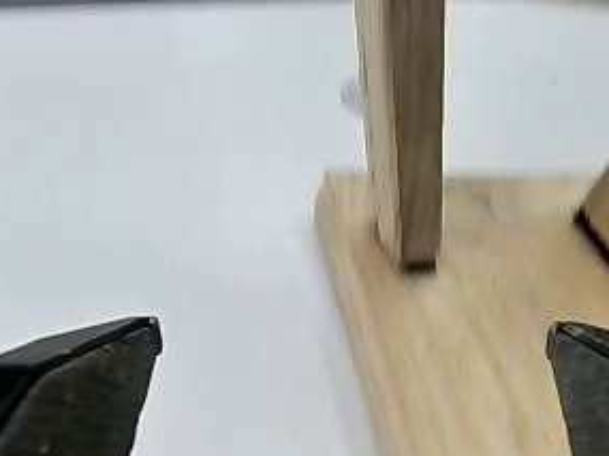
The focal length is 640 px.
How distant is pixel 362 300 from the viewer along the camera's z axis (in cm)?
20.4

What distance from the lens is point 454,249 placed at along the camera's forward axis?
0.23m

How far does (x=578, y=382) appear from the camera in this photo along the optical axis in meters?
0.09

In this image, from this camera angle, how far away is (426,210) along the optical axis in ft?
0.68

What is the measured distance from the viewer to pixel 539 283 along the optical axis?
0.22 m

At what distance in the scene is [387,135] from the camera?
195 millimetres

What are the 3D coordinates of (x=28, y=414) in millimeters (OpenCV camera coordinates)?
(-28, 19, 68)

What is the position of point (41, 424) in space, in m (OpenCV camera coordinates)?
(-0.028, 0.021, 0.070)

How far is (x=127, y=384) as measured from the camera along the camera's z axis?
93mm

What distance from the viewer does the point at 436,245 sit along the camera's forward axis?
0.709 feet

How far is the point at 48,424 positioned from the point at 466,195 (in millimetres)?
208

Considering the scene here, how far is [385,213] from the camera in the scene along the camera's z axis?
0.702 ft

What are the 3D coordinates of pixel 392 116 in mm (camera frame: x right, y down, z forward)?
(25, -32, 189)

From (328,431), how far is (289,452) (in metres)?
0.01
